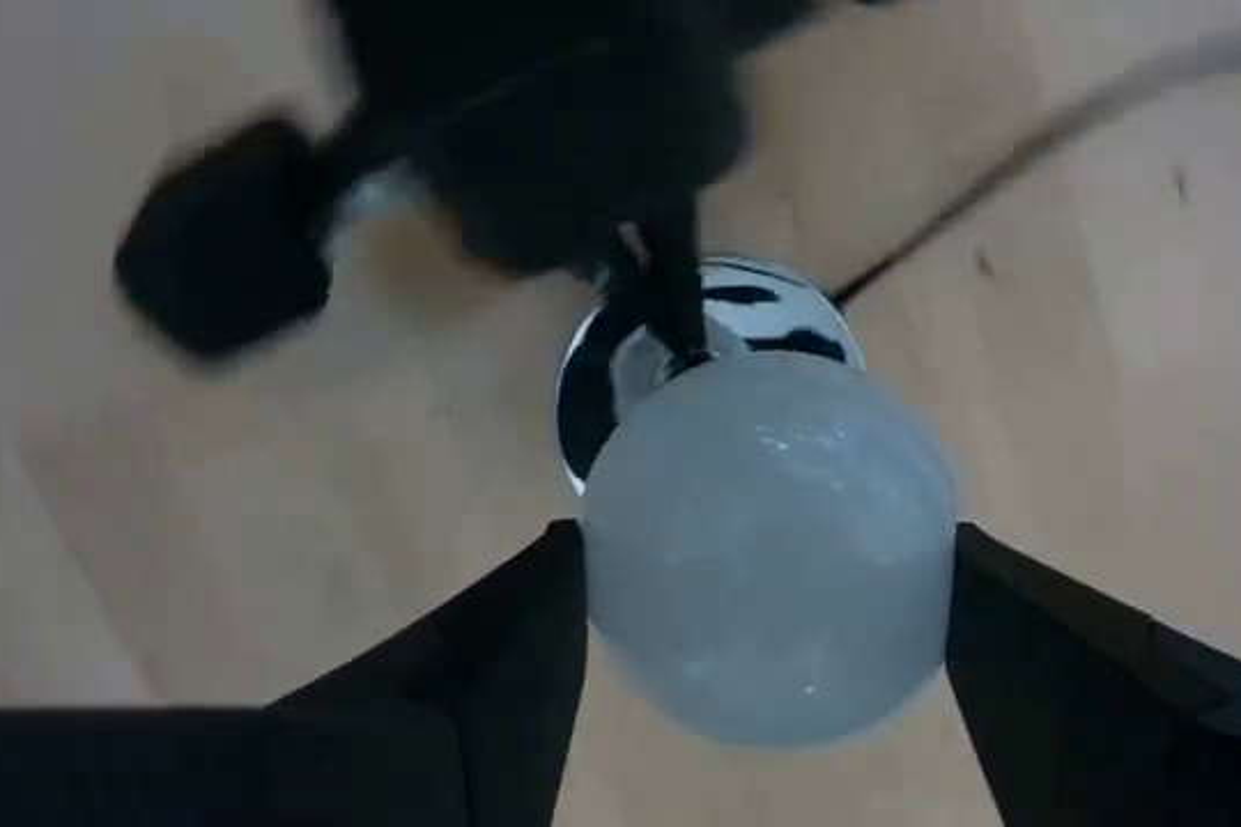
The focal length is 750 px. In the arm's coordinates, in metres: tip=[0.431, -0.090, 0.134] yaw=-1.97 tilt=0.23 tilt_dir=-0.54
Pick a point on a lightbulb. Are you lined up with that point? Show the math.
Lightbulb: pixel (768, 577)
Going straight down, the gripper lands at: (759, 543)
Error right in the image ≈ -0.001 m
Error up in the image ≈ -0.001 m
Image right, in the arm's axes = (cos(yaw), sin(yaw)) = (cos(-1.97), sin(-1.97)) = (-0.389, -0.921)
Image up, in the arm's axes = (-sin(yaw), cos(yaw)) = (0.921, -0.389)
Move = error right × image right + error up × image up = -0.001 × (-0.389, -0.921) + (-0.001) × (0.921, -0.389) = (-0.001, 0.001) m
Target = tip + move = (0.431, -0.090) + (-0.001, 0.001) = (0.430, -0.089) m
Distance to move = √((-0.001)² + 0.001²) = 0.001 m
Lined up (within 0.02 m)? 0.001 < 0.02, so yes
